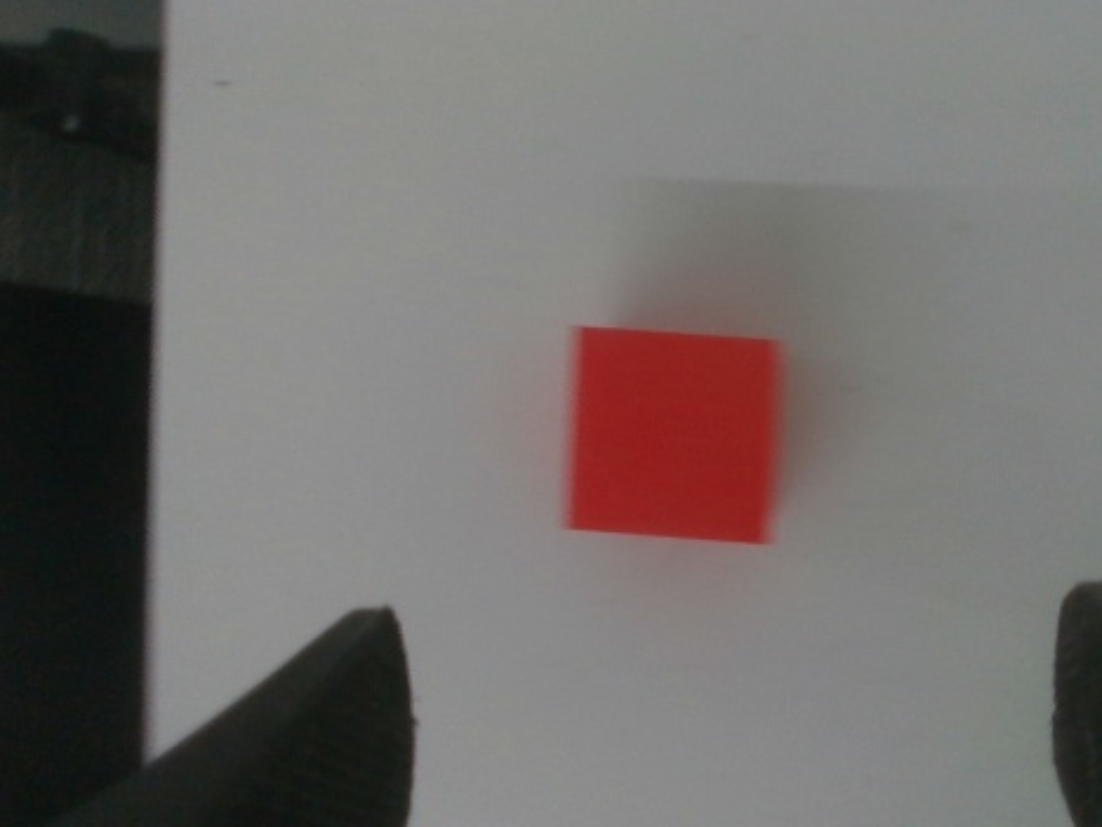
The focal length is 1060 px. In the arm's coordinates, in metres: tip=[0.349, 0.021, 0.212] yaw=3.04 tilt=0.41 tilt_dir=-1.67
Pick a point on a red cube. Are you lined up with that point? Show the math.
Red cube: at (674, 434)
Spot straight below the gripper: (729, 540)
Gap right in the image ≈ -0.012 m
Gap up in the image ≈ 0.030 m
Image right, in the arm's axes = (cos(yaw), sin(yaw)) = (cos(3.04), sin(3.04)) = (-0.995, 0.101)
Image up, in the arm's axes = (-sin(yaw), cos(yaw)) = (-0.101, -0.995)
Move = gap right × image right + gap up × image up = -0.012 × (-0.995, 0.101) + 0.030 × (-0.101, -0.995) = (0.009, -0.031) m
Target = tip + move = (0.349, 0.021) + (0.009, -0.031) = (0.358, -0.010) m
Length of the move = √(0.009² + (-0.031)²) = 0.032 m
Lined up (within 0.02 m)? 0.032 ≥ 0.02, so no
